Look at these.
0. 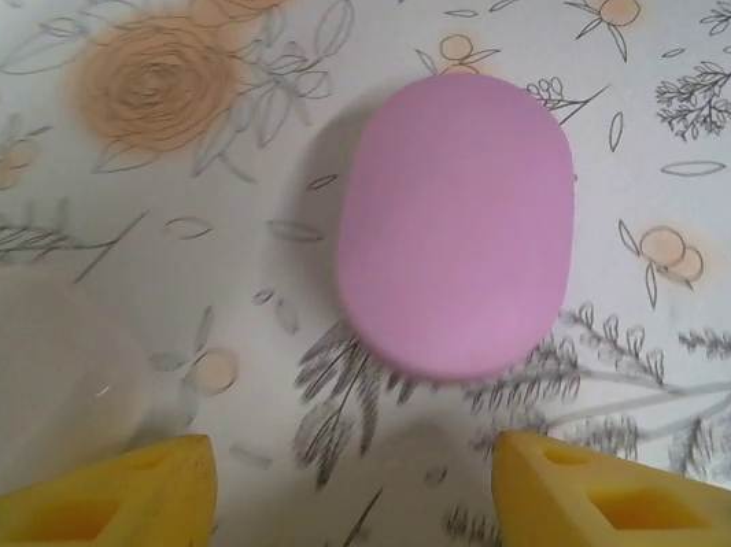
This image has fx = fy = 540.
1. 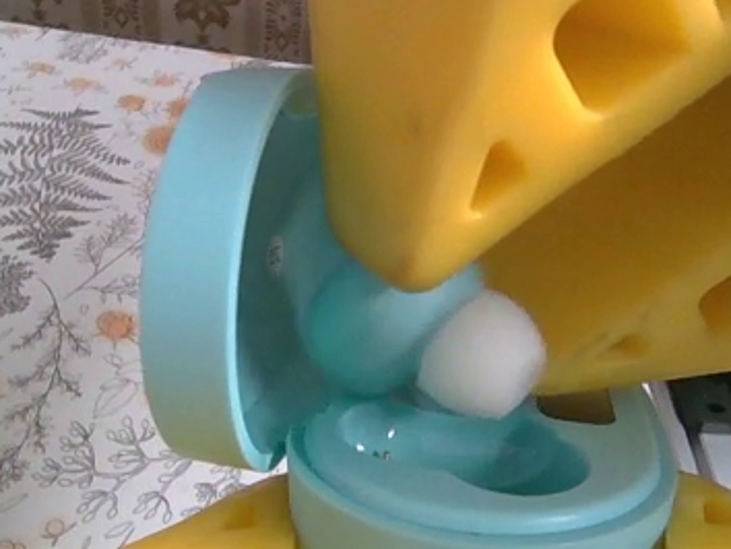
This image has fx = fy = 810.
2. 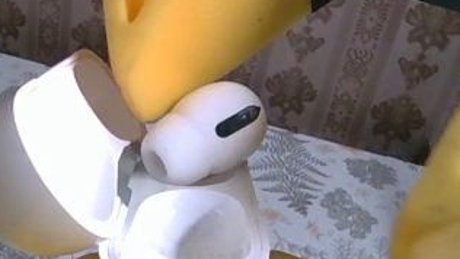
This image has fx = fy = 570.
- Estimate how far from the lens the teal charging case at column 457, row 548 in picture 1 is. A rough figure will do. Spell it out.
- Six centimetres.
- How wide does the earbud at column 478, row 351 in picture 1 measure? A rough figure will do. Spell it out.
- One centimetre.
